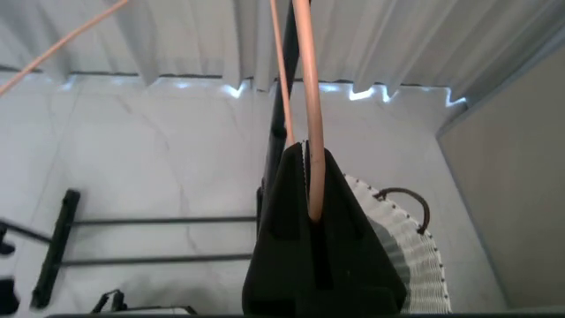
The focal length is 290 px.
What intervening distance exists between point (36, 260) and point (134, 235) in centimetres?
32.5

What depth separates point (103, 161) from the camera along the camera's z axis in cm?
117.2

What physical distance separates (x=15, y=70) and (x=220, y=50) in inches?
37.58

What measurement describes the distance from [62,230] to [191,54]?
2.881ft

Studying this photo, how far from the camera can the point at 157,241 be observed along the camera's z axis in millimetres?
1053

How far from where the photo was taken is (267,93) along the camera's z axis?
1426mm

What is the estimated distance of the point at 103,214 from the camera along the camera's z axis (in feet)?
3.531

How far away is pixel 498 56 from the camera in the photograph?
4.420ft

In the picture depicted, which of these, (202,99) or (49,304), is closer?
(49,304)

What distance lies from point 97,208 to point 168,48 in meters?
0.739

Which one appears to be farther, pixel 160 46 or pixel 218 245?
pixel 160 46

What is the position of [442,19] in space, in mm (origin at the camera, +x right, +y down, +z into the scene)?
(653, -564, 1137)

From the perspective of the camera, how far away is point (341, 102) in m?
1.452

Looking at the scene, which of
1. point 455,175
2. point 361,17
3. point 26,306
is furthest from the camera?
point 455,175

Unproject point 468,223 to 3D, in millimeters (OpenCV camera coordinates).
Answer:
(817, 276, 1230)

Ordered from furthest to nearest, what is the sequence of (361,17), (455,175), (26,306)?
(455,175) → (361,17) → (26,306)

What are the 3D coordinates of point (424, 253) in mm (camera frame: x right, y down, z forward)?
(368, 242, 728)

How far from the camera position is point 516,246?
1.046m

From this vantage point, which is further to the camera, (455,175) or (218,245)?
(455,175)

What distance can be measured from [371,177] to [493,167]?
47.9cm

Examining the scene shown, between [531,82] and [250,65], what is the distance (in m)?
1.112

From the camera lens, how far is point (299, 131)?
1338mm

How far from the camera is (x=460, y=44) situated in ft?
4.275
